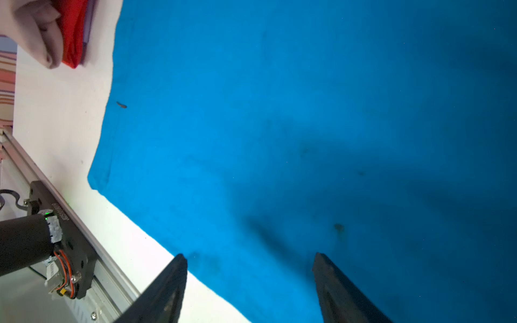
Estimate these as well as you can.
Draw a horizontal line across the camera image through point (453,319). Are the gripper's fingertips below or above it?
Above.
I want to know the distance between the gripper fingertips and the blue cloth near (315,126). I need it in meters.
0.081 meters.
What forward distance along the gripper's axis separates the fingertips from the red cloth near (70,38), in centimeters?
17.4 centimeters.
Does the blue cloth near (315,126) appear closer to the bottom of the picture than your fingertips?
No.
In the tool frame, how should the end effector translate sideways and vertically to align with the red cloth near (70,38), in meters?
Left: 0.191 meters; up: 0.111 meters.
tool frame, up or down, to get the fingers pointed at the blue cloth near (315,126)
Up.
